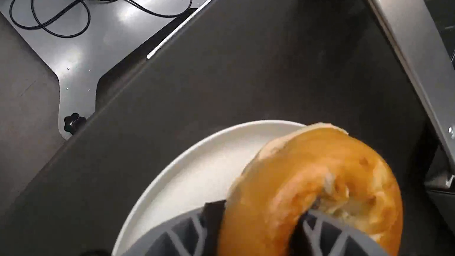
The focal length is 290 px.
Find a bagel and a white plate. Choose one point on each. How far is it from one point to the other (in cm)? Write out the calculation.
Bagel: at (319, 166), depth: about 11.0 cm
White plate: at (200, 176), depth: about 15.4 cm
Offset across the image: about 5.5 cm
Depth offset = 15.4 - 11.0 = 4.4 cm
Straight-line distance = sqrt(offset across the image^2 + depth offset^2) = sqrt(5.5^2 + 4.4^2) = 7.0 cm
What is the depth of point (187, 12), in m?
0.97
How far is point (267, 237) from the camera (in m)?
0.10
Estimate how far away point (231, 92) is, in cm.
17.3
